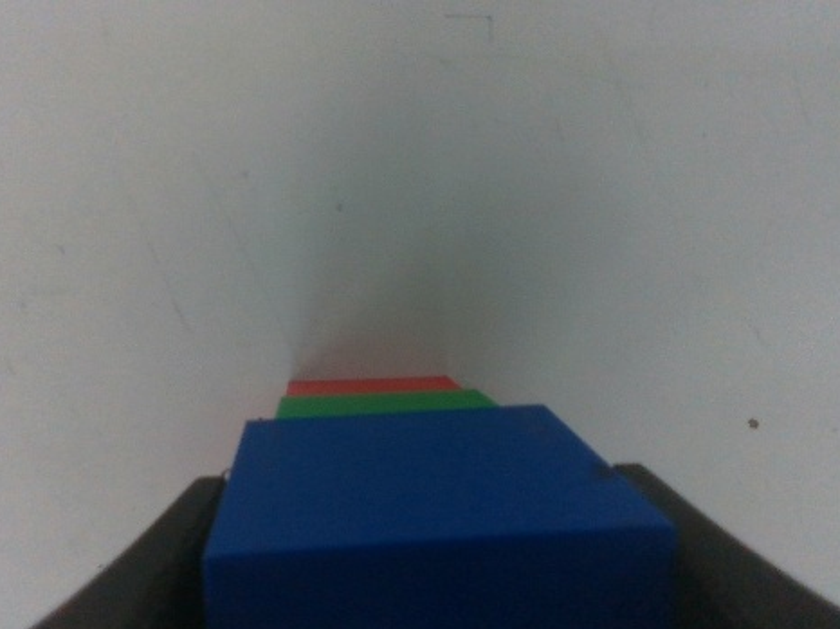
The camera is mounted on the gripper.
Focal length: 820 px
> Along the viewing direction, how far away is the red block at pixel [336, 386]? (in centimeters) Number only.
24.9
